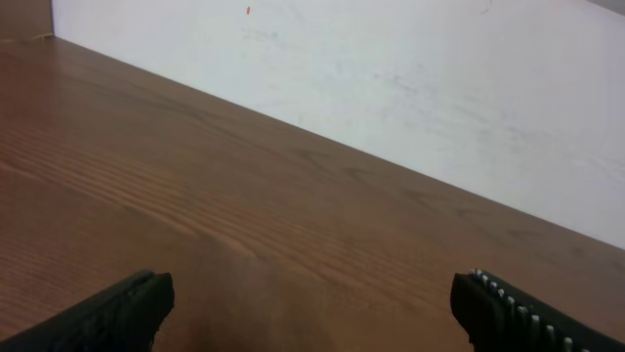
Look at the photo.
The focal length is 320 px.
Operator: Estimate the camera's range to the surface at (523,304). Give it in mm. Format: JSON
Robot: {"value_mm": 73}
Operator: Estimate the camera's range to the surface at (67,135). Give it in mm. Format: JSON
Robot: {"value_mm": 374}
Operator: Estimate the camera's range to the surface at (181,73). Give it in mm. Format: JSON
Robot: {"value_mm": 602}
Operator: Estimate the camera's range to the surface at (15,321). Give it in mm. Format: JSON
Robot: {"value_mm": 207}
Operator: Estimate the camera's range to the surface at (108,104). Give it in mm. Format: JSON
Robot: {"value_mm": 462}
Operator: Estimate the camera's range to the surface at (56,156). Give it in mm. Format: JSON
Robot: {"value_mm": 339}
